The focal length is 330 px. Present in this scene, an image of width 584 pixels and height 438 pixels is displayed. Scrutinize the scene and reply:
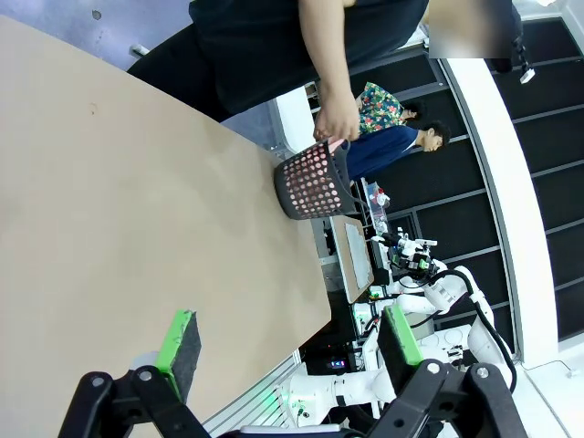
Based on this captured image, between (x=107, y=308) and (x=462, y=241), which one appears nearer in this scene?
(x=107, y=308)

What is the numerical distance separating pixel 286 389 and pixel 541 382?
414.8 cm

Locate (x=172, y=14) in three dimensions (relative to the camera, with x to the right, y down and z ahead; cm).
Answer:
(-99.2, -174.3, 223.8)

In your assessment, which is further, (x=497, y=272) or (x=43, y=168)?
(x=497, y=272)

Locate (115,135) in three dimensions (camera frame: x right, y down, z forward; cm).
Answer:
(-26.7, -13.5, 44.2)

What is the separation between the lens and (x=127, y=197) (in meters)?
0.443

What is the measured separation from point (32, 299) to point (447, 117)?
17.046 ft

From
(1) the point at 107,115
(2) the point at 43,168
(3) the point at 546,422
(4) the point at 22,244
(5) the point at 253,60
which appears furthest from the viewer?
(3) the point at 546,422

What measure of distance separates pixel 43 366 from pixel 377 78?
5.341 metres

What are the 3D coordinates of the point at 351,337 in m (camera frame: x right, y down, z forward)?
(0.380, 0.713, 1.987)

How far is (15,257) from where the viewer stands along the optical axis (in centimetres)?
26.1

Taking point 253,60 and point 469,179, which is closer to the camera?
point 253,60

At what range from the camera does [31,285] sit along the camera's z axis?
272 mm

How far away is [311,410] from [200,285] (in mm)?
687

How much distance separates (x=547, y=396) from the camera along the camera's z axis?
274.0 centimetres

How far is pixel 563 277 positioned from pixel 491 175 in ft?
6.084

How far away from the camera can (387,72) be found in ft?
15.331

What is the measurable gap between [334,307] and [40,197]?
6.321 feet

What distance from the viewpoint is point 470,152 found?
4310 mm

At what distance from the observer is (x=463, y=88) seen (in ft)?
13.478

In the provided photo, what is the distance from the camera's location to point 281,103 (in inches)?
51.65

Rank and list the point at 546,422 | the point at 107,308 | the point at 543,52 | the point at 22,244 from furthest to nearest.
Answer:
the point at 543,52
the point at 546,422
the point at 107,308
the point at 22,244

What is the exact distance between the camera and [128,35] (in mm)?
1709
